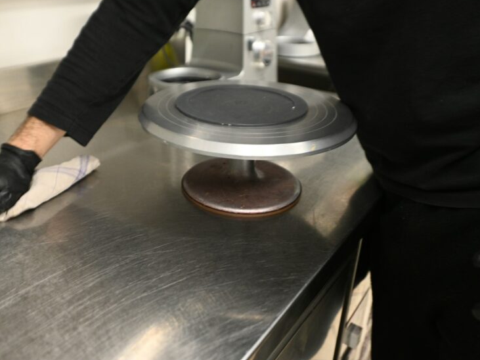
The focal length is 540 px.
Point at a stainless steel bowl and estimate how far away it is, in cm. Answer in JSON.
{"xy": [181, 77], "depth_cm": 120.3}
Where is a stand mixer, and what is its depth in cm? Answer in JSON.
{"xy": [232, 28], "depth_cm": 124.8}
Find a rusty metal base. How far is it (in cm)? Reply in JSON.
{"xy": [241, 187], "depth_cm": 80.6}
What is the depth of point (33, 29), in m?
1.159
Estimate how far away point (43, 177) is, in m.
0.809
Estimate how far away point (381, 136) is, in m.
0.776
